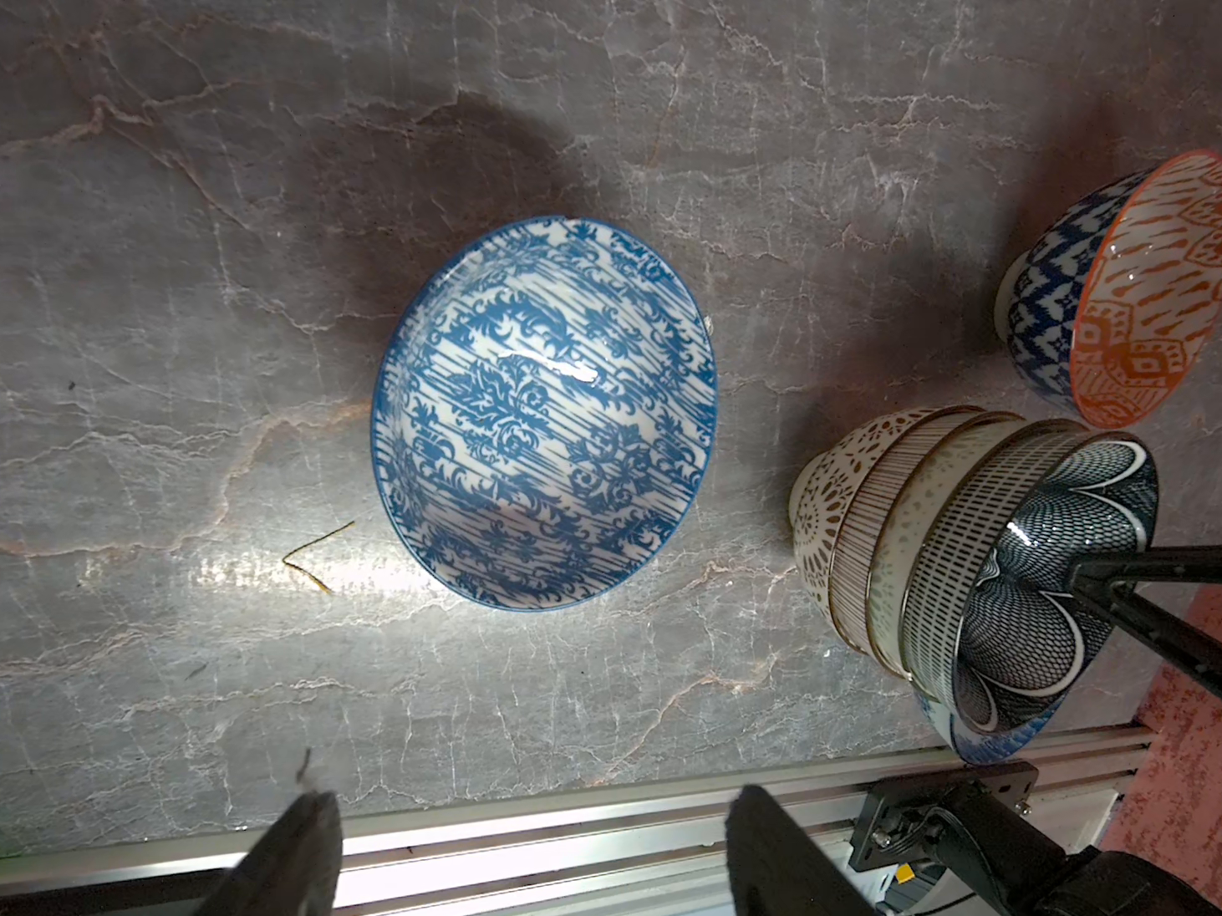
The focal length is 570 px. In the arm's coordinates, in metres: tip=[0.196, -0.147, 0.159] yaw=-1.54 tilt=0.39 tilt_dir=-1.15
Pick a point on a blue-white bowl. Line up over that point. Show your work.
Blue-white bowl: pixel (542, 412)
Spot straight below the gripper: (426, 579)
Error right in the image: about 0.058 m
Error up in the image: about 0.036 m
Image right, in the arm's axes = (cos(yaw), sin(yaw)) = (cos(-1.54), sin(-1.54)) = (0.031, -1.000)
Image up, in the arm's axes = (-sin(yaw), cos(yaw)) = (1.000, 0.031)
Move = error right * image right + error up * image up = 0.058 * (0.031, -1.000) + 0.036 * (1.000, 0.031) = (0.038, -0.057) m
Target = tip + move = (0.196, -0.147) + (0.038, -0.057) = (0.234, -0.204) m
Length of the move = sqrt(0.038^2 + (-0.057)^2) = 0.069 m
Lined up before moving (within 0.02 m)? 0.069 >= 0.02, so no
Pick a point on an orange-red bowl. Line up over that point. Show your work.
Orange-red bowl: pixel (1125, 287)
Spot straight below the gripper: (426, 579)
Error right in the image: about 0.397 m
Error up in the image: about 0.081 m
Image right, in the arm's axes = (cos(yaw), sin(yaw)) = (cos(-1.54), sin(-1.54)) = (0.031, -1.000)
Image up, in the arm's axes = (-sin(yaw), cos(yaw)) = (1.000, 0.031)
Move = error right * image right + error up * image up = 0.397 * (0.031, -1.000) + 0.081 * (1.000, 0.031) = (0.093, -0.394) m
Target = tip + move = (0.196, -0.147) + (0.093, -0.394) = (0.289, -0.541) m
Length of the move = sqrt(0.093^2 + (-0.394)^2) = 0.405 m
Lined up before moving (within 0.02 m)? 0.405 >= 0.02, so no
